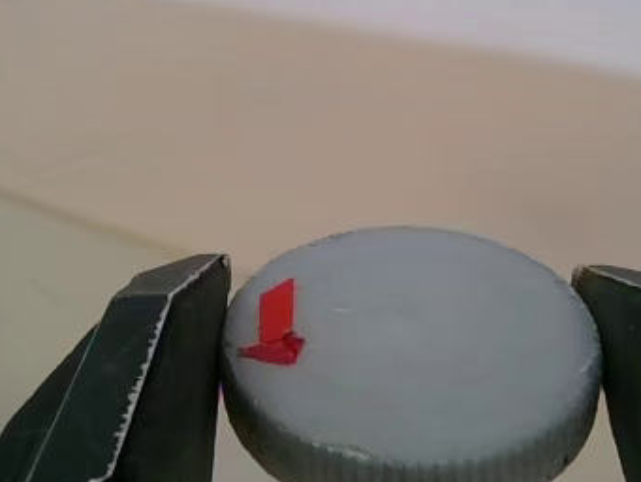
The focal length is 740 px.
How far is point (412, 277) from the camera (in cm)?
10.1
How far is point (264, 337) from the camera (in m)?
0.091
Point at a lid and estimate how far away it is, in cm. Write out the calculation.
Location: (408, 369)
Edges: (224, 375), (600, 375)
Span in the image = 600 − 224 = 376 px
Actual span ≈ 4.3 cm
Depth = focal length × actual span ÷ span in the image = 740 × 4.3 ÷ 376 = 8.5 cm
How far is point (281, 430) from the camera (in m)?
0.078
